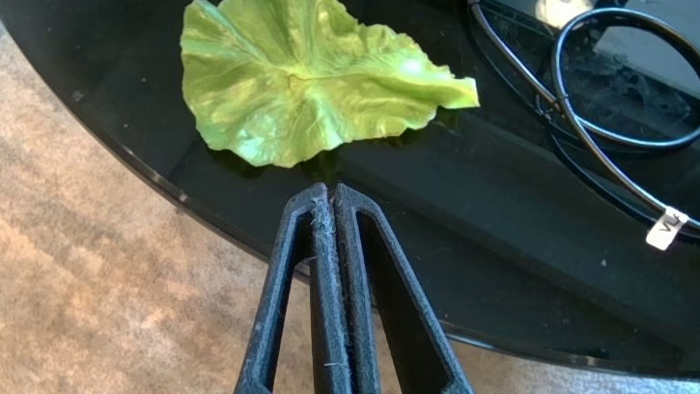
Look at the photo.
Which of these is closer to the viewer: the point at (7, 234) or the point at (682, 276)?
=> the point at (682, 276)
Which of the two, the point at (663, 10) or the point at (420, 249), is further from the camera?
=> the point at (663, 10)
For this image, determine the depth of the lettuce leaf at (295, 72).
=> 0.349m
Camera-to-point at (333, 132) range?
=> 0.330m
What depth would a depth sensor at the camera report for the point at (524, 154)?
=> 0.352m
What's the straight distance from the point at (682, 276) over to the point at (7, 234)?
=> 0.725m
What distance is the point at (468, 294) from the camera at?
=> 0.318m
